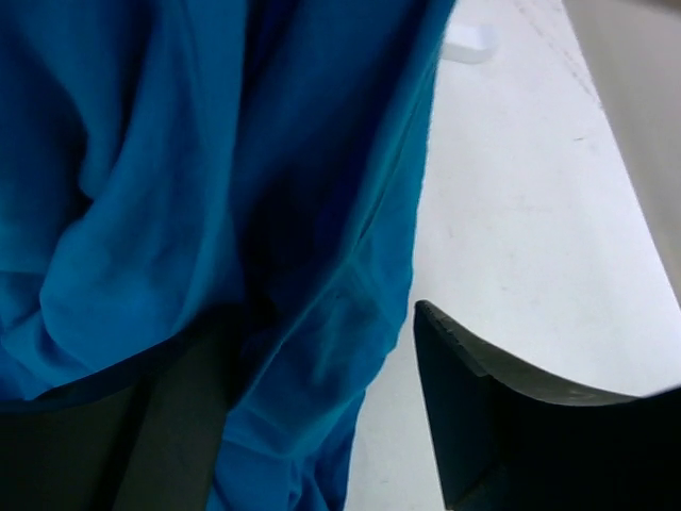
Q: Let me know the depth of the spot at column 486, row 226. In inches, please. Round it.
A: 15
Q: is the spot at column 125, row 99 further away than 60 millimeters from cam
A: yes
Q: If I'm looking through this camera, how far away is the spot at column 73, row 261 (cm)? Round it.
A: 12
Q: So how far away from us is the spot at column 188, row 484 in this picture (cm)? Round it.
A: 10
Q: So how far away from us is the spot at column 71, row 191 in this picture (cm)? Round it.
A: 11
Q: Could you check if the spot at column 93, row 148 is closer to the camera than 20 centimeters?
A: yes
